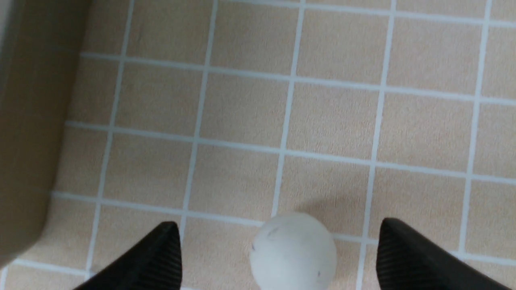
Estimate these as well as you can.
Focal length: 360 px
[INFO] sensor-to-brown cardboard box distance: 15.7cm.
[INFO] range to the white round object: 15.3cm.
